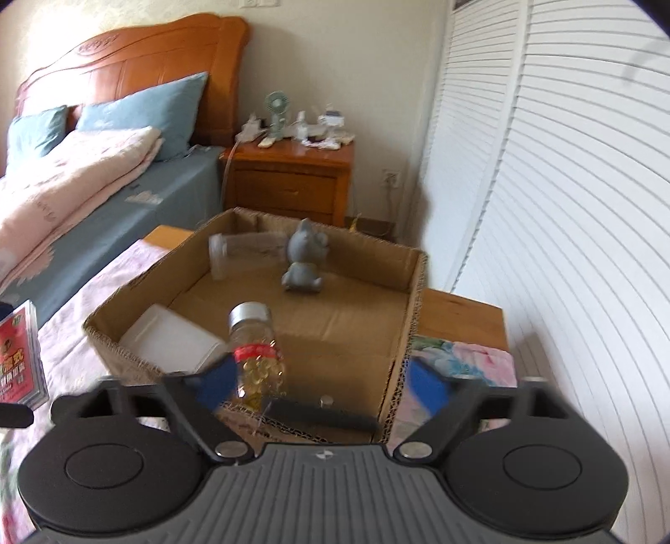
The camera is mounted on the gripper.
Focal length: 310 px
<question>What's the z-distance of the point at <298, 139> from the camera?</question>
<answer>around 1.147 m</answer>
<question>Can you tell me which is farther away, the point at <249, 132> or the point at <469, 95>?</question>
<answer>the point at <249, 132></answer>
<question>Please determine how far apart the point at <329, 375> and the point at <340, 294> are.</question>
<answer>around 0.115 m</answer>
<question>checking depth order, the point at <373, 199> or the point at <457, 514> nearer the camera?</question>
<answer>the point at <457, 514></answer>
<question>Give the 3D distance separating the point at <298, 139> and the point at <373, 199>.</question>
<answer>around 0.502 m</answer>
<question>Is the point at <340, 294> less than 0.9 m away from where the picture was taken?</question>
<answer>yes</answer>
